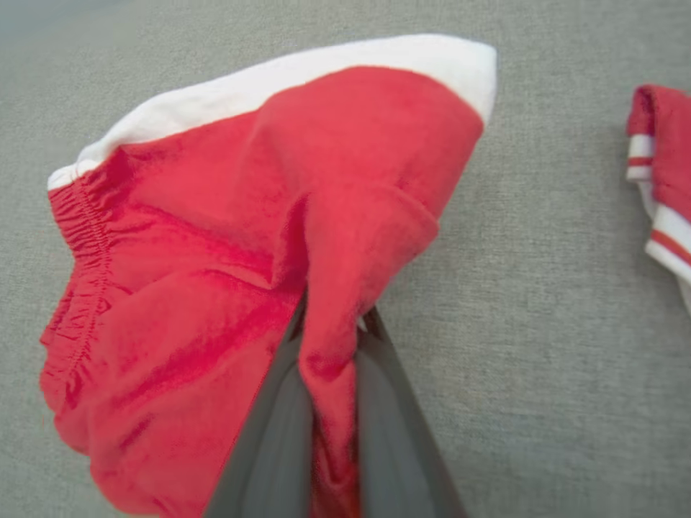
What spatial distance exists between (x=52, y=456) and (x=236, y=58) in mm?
254

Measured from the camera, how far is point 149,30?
0.906 feet

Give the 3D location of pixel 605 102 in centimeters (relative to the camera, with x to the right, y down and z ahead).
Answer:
(11.5, -6.9, 16.2)

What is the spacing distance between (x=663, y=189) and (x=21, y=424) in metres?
0.310

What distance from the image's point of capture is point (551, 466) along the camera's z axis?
124 millimetres

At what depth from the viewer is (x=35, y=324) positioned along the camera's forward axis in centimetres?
19.2

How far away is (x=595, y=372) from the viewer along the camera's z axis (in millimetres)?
129

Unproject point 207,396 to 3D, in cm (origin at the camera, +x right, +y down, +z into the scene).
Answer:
(-4.5, 4.6, 11.4)

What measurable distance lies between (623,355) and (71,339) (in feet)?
0.703

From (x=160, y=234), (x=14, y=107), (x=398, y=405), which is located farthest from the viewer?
(x=14, y=107)

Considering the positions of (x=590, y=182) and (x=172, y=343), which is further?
(x=590, y=182)

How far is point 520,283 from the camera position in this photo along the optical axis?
144 millimetres

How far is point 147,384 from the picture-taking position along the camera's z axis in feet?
0.395

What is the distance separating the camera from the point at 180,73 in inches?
9.36

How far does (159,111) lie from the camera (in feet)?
0.435

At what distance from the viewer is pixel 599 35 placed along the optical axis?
0.578ft

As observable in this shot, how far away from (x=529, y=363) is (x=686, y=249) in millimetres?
62

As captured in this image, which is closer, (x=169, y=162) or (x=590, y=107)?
(x=169, y=162)

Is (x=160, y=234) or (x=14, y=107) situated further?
(x=14, y=107)

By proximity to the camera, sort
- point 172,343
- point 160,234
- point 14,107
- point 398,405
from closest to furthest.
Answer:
point 398,405
point 172,343
point 160,234
point 14,107

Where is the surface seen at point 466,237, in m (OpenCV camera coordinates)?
(0.051, -0.009, 0.153)

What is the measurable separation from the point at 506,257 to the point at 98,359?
0.167 metres

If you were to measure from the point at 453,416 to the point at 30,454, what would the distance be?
21.5 cm
